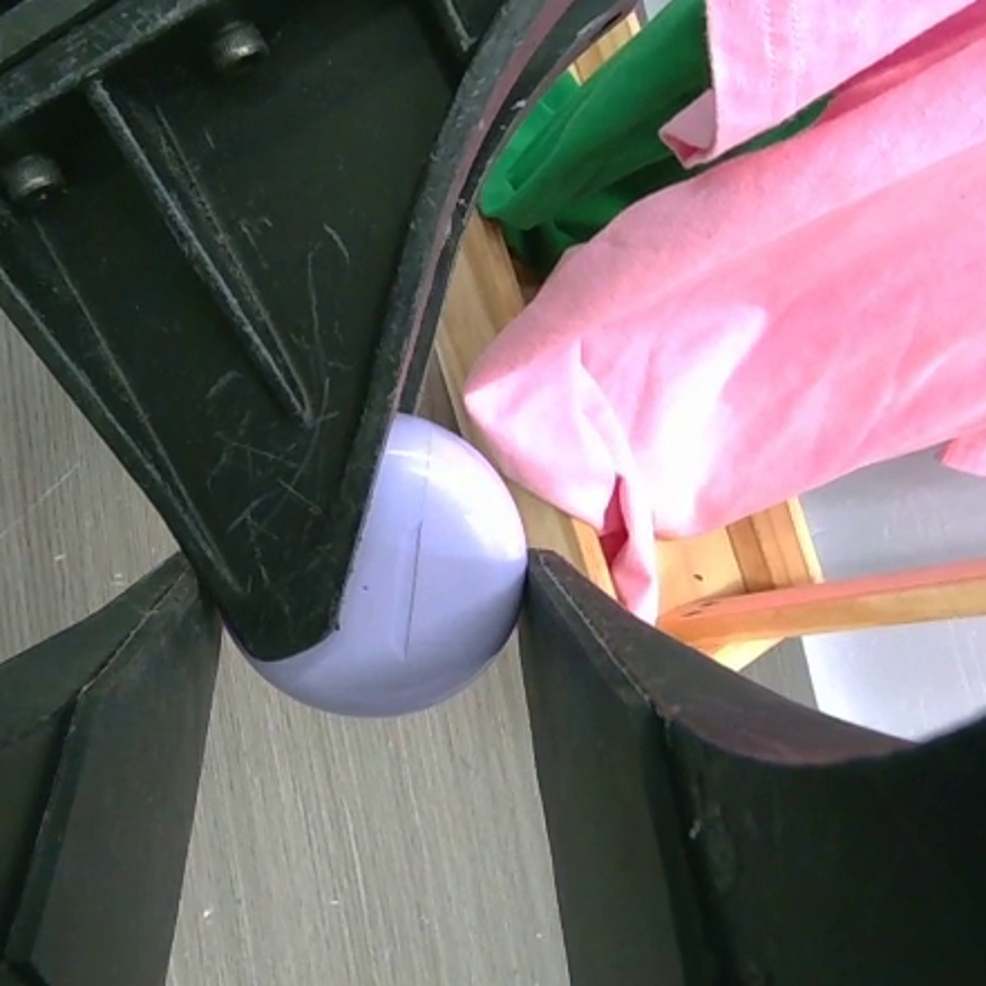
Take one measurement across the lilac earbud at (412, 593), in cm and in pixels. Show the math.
Actual size ≈ 4.4 cm
Edge pixels: (342, 713), (489, 465)
Apparent size = √((489 − 342)² + (713 − 465)²) = 288 px
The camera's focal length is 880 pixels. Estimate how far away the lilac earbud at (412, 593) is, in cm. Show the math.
Distance = focal length × actual size ÷ apparent size = 880 × 4.4 ÷ 288 = 13.4 cm
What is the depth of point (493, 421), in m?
0.381
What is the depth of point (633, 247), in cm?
30.2
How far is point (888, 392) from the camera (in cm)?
43.4
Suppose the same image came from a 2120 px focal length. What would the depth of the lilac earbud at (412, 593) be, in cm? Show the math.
Distance = focal length × actual size ÷ apparent size = 2120 × 4.4 ÷ 288 = 32.4 cm
